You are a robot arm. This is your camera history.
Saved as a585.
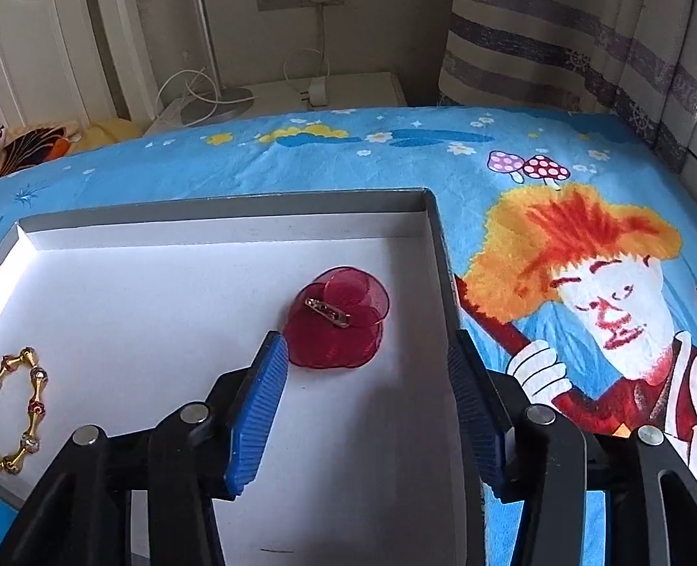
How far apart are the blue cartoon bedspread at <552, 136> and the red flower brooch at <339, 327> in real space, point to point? 10.1 inches
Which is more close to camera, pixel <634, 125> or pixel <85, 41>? Looks like pixel <634, 125>.
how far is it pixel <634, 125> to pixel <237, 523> It comes to 17.1 inches.
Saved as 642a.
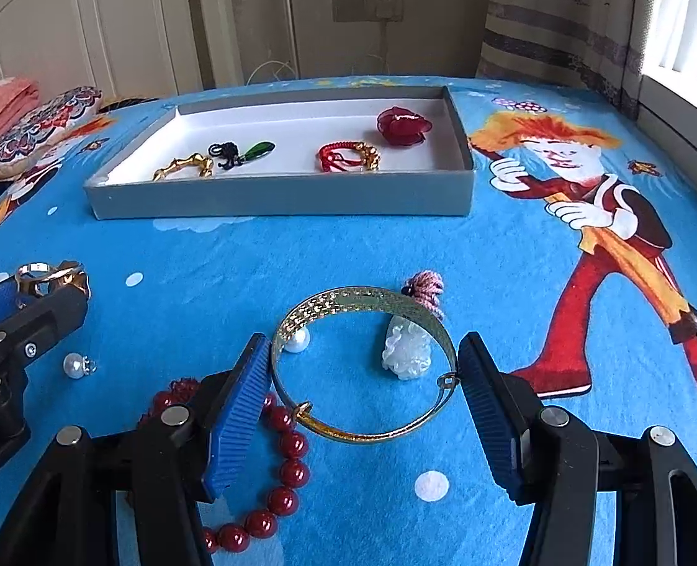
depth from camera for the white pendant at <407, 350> Roughly 6.2 inches.
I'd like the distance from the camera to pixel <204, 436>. Somewhere near 2.9 inches.
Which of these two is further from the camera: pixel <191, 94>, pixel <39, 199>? Pixel <191, 94> lies farther out.
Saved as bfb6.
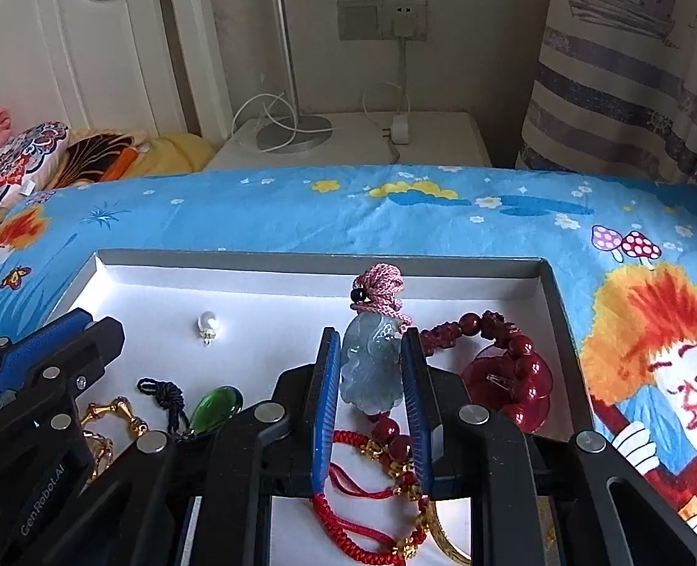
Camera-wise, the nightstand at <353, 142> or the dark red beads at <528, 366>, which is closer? It looks like the dark red beads is nearer.
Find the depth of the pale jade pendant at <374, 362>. About 4.9 inches from the camera.
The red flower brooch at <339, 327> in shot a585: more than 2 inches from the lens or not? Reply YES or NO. YES.
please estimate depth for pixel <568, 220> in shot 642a Roughly 8.8 inches from the viewpoint.
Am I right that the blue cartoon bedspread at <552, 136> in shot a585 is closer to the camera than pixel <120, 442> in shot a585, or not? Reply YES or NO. NO.
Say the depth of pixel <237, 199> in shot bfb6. 11.8 inches, roughly.
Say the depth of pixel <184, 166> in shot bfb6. About 27.2 inches.
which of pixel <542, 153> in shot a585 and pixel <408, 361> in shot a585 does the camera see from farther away My answer is pixel <542, 153> in shot a585.
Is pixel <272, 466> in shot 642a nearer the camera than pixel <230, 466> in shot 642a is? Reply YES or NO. NO.
